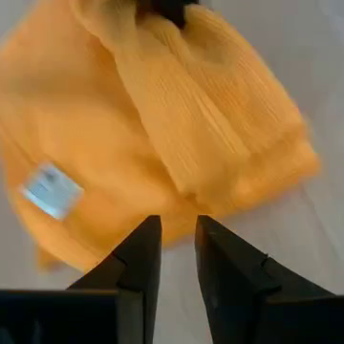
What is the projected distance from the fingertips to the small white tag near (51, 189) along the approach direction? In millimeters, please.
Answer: The small white tag near (51, 189) is 46 millimeters ahead.
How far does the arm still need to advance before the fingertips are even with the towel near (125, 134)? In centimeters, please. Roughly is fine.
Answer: Approximately 6 centimeters.
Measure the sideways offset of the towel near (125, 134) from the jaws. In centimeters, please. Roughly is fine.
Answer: Around 2 centimeters left.
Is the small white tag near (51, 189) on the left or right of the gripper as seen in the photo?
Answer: Left, I think.
